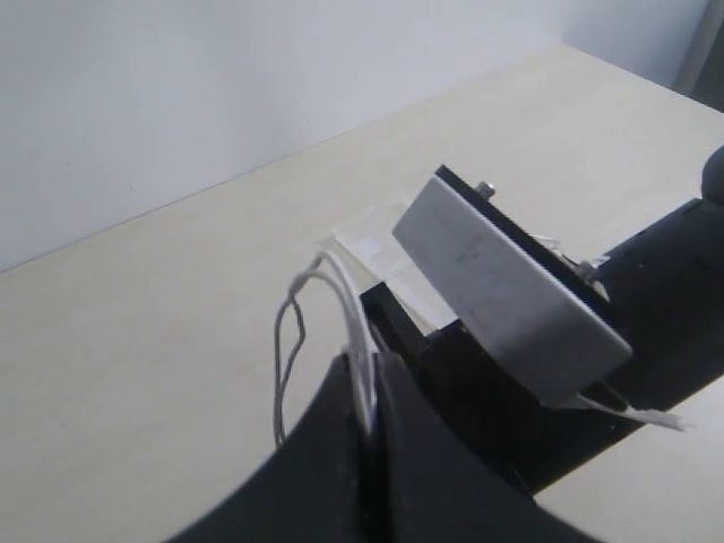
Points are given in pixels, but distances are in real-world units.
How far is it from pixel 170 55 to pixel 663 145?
65.3cm

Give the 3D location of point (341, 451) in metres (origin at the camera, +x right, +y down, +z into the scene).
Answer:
(-0.003, 0.029, 0.079)

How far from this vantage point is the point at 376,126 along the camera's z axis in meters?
0.825

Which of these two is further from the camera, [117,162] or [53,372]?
[117,162]

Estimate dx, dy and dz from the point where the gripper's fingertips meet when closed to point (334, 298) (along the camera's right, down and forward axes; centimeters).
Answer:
(-2.9, 2.3, 47.1)

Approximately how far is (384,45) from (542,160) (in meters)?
0.265

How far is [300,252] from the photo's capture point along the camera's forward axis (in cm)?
63.9

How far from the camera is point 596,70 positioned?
938mm

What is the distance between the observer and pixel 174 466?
464 mm

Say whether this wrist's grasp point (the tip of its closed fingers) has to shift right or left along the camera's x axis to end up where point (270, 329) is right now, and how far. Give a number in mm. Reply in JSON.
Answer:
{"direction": "left", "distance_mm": 92}

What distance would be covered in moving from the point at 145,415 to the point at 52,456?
0.253 ft

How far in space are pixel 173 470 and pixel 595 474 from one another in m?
0.345

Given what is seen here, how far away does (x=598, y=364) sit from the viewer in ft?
0.542

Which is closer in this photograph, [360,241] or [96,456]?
[96,456]

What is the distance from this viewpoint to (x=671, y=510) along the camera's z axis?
0.435 m

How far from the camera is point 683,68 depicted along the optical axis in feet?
4.357

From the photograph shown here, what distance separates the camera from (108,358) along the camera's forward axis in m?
0.541

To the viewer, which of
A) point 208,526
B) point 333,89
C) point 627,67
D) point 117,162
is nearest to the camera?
point 208,526

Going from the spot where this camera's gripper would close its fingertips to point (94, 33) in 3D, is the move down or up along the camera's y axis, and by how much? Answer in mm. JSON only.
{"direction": "up", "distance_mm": 233}

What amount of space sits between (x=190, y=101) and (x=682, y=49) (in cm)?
120.4

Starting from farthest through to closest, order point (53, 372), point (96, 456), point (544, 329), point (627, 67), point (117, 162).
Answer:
point (627, 67) > point (117, 162) > point (53, 372) > point (96, 456) > point (544, 329)

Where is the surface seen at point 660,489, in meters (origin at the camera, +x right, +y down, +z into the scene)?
(0.238, 0.193, 0.447)

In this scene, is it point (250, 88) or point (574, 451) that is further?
point (250, 88)

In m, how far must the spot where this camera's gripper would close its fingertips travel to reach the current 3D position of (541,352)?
0.072

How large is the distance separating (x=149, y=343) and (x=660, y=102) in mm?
802

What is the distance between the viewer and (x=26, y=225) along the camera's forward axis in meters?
0.606

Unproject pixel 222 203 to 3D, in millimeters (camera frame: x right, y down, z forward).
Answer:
(-174, -55, 703)
